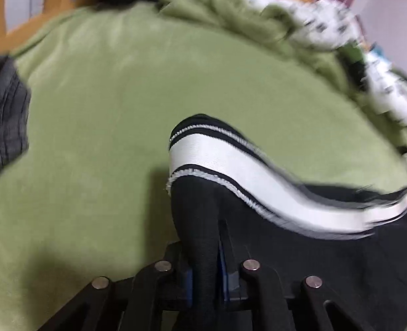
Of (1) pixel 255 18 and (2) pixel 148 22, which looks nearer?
(2) pixel 148 22

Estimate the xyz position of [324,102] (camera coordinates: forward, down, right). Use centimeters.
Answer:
(46.3, -17.6, 32.7)

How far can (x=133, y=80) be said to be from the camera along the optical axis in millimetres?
263

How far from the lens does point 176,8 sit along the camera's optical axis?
469mm

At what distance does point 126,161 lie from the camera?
0.19 metres

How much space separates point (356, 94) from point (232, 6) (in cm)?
54.0

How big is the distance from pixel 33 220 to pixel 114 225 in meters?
0.08

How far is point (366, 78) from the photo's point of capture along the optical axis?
524 millimetres

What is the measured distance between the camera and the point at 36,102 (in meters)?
0.19

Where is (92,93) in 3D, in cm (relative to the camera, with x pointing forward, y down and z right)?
(22.7, -9.6, -14.5)

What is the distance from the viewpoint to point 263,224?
0.531 feet

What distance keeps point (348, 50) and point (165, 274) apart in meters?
0.82

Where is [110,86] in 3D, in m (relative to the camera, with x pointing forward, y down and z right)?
(0.243, -0.109, -0.127)

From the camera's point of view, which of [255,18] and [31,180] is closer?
[31,180]

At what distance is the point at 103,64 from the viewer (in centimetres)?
26.7

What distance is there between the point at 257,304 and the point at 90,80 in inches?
11.97

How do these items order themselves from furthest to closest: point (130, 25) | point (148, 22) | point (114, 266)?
point (148, 22), point (130, 25), point (114, 266)

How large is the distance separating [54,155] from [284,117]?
33.7 cm

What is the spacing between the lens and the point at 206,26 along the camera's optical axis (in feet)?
1.68

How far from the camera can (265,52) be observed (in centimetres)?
51.7

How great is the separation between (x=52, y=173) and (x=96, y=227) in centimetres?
7.1

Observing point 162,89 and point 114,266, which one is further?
point 162,89

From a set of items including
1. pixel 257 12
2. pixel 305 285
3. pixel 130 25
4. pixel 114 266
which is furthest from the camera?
pixel 257 12
